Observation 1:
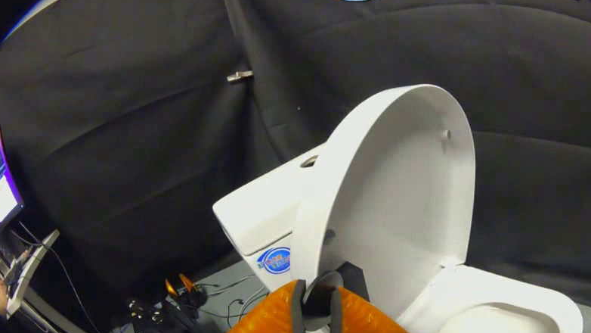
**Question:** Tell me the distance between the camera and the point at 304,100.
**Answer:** 98 cm

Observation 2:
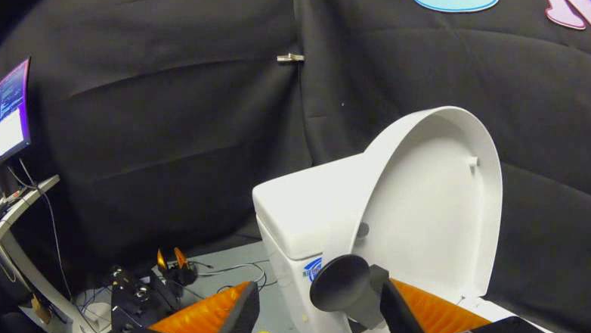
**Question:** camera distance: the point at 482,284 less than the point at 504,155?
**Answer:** Yep

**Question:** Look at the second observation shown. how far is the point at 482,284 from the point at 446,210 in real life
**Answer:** 23 cm

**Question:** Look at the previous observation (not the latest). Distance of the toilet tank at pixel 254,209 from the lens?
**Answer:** 25 cm

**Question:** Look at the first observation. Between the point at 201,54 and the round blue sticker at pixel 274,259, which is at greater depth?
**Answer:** The point at 201,54

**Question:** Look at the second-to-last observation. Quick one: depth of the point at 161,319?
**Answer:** 46 cm

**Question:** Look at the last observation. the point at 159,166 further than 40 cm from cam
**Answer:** Yep

